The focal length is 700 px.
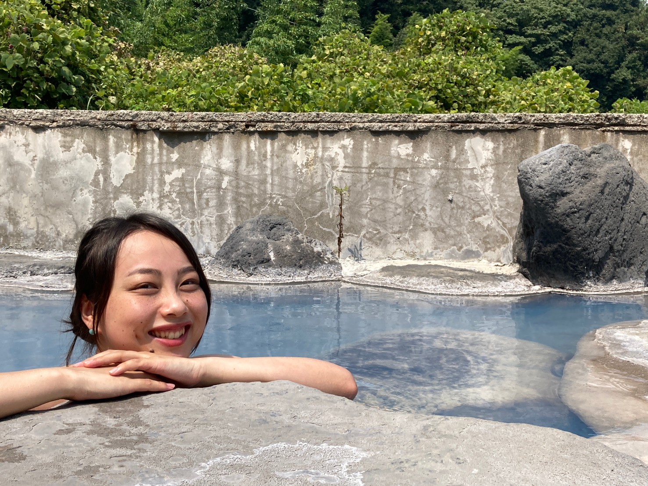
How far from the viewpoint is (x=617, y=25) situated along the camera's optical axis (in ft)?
127

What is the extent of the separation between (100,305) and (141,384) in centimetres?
36

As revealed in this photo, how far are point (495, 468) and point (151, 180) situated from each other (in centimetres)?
669

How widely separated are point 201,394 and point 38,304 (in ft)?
15.4

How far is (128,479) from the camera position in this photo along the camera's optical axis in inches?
44.8

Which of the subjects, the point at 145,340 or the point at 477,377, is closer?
the point at 145,340

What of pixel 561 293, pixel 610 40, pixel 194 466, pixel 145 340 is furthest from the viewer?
pixel 610 40

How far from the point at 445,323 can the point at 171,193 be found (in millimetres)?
3463

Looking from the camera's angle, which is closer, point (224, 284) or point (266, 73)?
point (224, 284)

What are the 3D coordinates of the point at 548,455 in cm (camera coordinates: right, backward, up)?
(41, -127, -39)

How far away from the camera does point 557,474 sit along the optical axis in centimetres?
119

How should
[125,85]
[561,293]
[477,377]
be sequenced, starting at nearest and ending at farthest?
1. [477,377]
2. [561,293]
3. [125,85]

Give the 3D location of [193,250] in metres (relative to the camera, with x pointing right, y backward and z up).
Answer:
(-0.39, -2.06, -0.02)

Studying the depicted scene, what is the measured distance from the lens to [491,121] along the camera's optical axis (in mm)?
7214

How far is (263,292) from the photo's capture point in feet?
20.4

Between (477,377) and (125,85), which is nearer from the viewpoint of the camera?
(477,377)

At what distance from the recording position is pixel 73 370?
158 cm

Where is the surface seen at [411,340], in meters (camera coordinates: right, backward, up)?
(0.63, -5.02, -0.70)

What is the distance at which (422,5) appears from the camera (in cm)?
2981

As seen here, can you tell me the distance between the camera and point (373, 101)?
7.98m

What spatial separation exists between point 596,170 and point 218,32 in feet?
59.8

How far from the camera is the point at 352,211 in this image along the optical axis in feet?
24.3

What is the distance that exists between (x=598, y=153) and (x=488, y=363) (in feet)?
9.51
